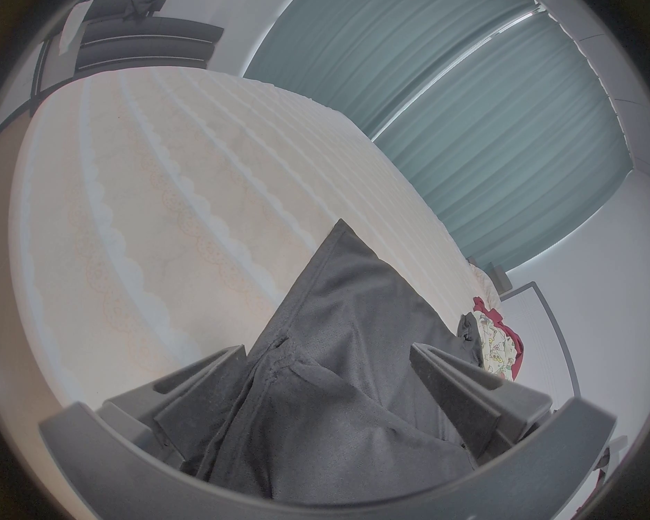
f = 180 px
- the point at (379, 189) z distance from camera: 502 millimeters
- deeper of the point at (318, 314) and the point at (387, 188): the point at (387, 188)
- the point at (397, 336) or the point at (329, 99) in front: the point at (397, 336)
